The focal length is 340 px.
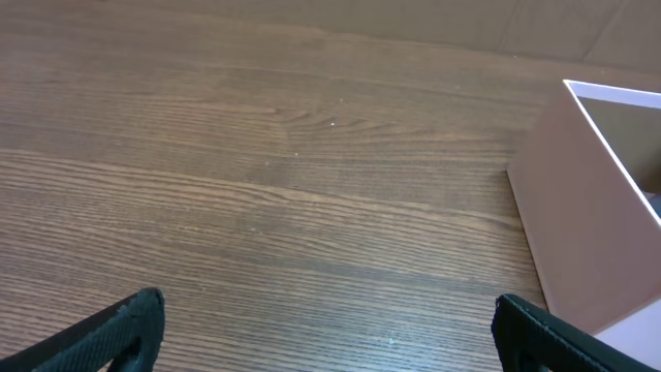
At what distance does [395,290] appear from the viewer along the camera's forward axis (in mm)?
245

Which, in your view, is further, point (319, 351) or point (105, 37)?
point (105, 37)

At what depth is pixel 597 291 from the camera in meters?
0.202

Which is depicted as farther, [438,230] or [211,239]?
[438,230]

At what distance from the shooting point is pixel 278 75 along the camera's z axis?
1.449 feet

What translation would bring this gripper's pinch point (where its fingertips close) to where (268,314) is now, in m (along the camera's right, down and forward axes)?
(-0.042, 0.052, 0.129)

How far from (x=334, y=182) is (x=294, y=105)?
0.430ft

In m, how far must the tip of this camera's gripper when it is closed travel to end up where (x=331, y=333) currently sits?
0.139

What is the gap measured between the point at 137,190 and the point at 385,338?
0.234 m

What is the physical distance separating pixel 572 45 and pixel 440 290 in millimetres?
529

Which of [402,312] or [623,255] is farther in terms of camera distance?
[402,312]

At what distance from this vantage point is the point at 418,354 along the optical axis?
214mm

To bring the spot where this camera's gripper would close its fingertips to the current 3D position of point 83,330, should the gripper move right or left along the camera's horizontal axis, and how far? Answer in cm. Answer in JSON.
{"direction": "left", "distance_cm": 5.0}

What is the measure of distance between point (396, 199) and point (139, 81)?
34.1 centimetres

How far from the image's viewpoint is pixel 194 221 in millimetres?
271

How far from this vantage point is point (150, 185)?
293 mm

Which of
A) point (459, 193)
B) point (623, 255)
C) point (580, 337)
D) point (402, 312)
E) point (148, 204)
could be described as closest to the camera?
point (580, 337)

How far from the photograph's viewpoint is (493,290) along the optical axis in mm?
251

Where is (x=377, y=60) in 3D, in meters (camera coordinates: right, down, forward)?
(0.068, -0.188, 0.498)

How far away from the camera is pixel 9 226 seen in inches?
9.94

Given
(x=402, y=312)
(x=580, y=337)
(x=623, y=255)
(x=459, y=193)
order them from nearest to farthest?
(x=580, y=337)
(x=623, y=255)
(x=402, y=312)
(x=459, y=193)

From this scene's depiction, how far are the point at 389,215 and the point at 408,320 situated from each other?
9.3 cm

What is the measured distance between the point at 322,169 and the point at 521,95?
0.324 meters

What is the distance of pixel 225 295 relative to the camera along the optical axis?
0.757 feet

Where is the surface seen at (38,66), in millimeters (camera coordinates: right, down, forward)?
(-362, -148, 409)

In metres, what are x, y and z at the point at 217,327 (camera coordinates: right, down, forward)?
(-0.074, 0.090, 0.216)

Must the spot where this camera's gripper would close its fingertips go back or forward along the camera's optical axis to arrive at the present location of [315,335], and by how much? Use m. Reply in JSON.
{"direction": "forward", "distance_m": 0.122}
